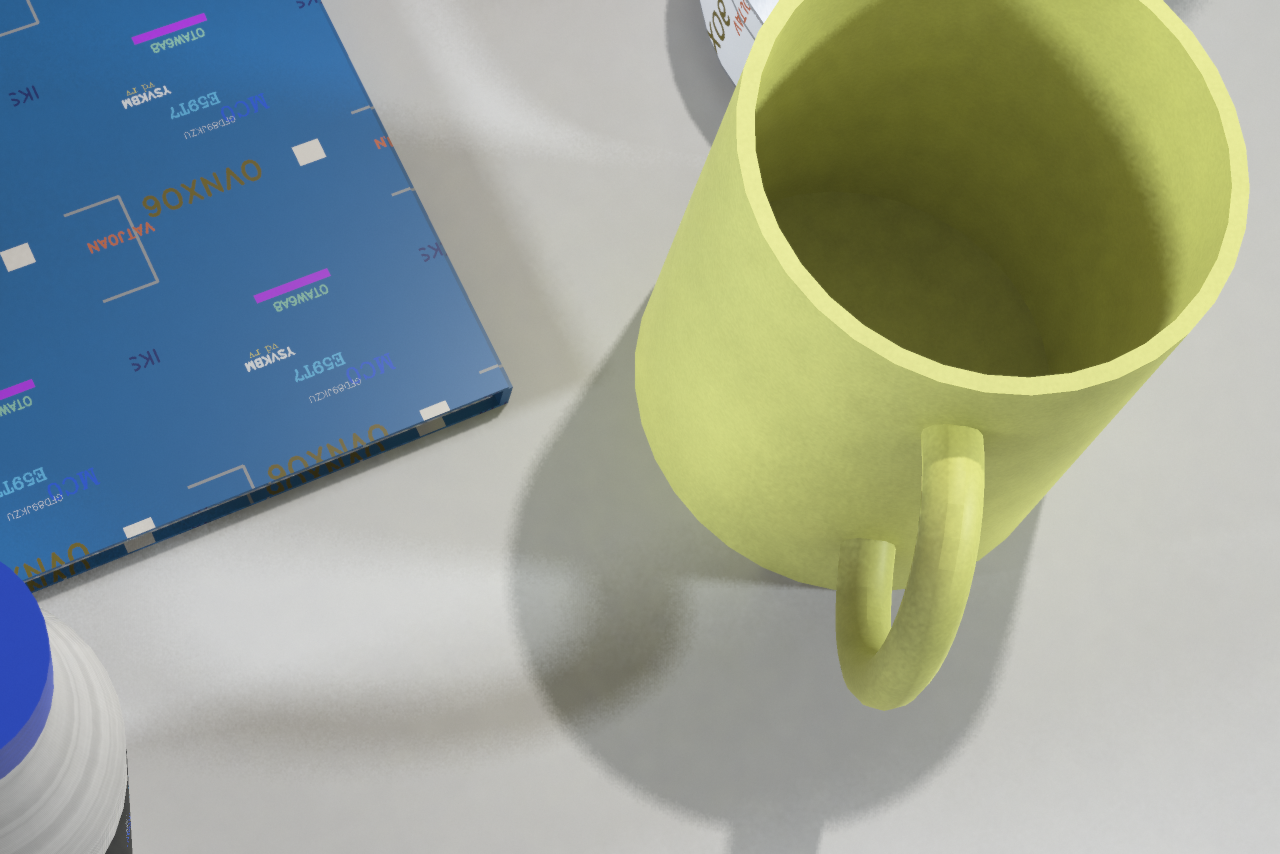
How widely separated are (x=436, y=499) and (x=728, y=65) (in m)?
0.11

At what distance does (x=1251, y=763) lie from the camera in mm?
514

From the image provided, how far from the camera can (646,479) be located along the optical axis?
20.27 inches

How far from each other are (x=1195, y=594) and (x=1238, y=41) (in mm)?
124

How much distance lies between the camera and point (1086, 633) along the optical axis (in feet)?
1.70

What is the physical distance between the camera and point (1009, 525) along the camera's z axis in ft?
1.64

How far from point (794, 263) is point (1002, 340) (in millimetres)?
121

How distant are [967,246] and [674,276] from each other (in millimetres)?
83

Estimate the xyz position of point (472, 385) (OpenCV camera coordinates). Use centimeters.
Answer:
(-3.1, -0.8, 50.6)

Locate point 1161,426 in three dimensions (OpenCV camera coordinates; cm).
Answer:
(10.3, 0.0, 53.7)

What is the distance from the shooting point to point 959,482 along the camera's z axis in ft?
1.40

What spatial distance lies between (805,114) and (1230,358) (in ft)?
0.35

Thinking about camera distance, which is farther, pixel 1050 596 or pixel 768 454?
pixel 1050 596

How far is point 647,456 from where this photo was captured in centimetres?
51.7

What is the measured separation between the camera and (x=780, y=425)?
0.46m

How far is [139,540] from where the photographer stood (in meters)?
0.49

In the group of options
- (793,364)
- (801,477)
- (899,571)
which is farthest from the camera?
(899,571)

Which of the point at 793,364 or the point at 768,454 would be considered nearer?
the point at 793,364

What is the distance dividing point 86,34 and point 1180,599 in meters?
0.24

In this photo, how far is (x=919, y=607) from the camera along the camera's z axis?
0.43 metres

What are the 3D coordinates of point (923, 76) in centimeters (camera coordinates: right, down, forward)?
(5.2, -6.4, 49.5)

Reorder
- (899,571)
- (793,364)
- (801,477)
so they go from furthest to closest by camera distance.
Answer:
(899,571), (801,477), (793,364)

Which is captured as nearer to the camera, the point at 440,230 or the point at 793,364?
the point at 793,364
